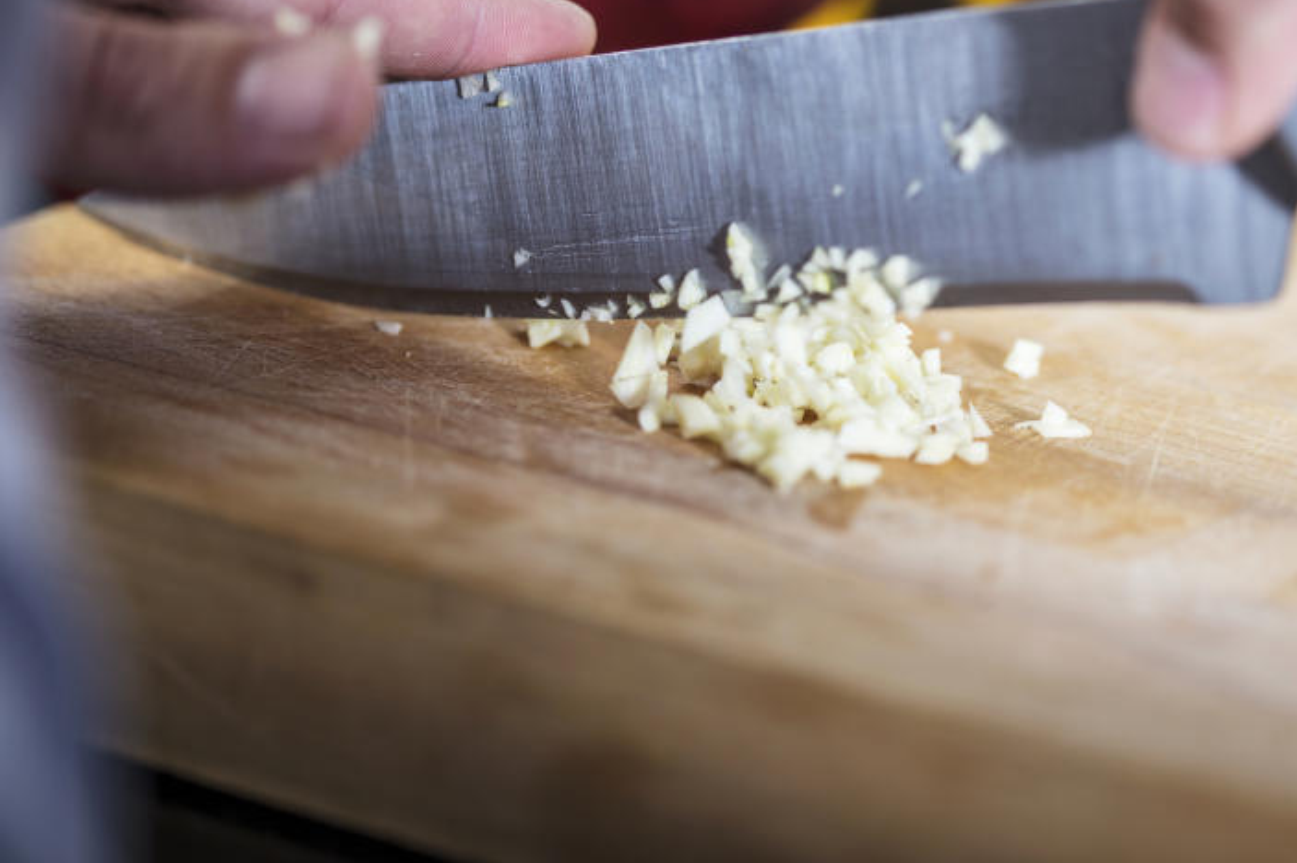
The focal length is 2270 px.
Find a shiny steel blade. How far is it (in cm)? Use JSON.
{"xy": [772, 172], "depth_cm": 33.9}
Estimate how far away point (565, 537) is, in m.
0.299
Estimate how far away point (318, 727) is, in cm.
29.0
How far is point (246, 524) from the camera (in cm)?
29.4
